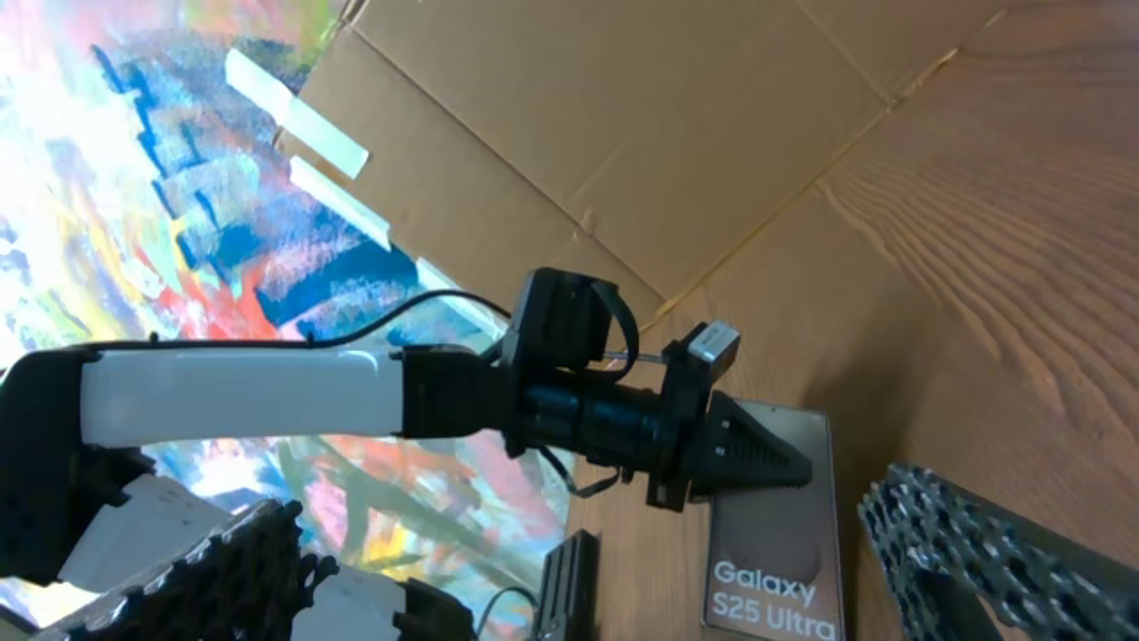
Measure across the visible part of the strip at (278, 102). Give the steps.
Physical size ≈ 23.1 cm
Edges: (226, 61), (361, 168)
Size in the image = √((361 − 226)² + (168 − 61)²) = 172 px
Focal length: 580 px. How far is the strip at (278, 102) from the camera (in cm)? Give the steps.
Depth = focal length × physical size / size in the image = 580 × 23.1 / 172 = 77.9 cm
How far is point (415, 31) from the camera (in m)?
0.739
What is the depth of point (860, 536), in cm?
34.8
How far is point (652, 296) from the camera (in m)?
0.851
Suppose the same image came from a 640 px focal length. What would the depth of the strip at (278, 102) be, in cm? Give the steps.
Depth = focal length × physical size / size in the image = 640 × 23.1 / 172 = 86.0 cm
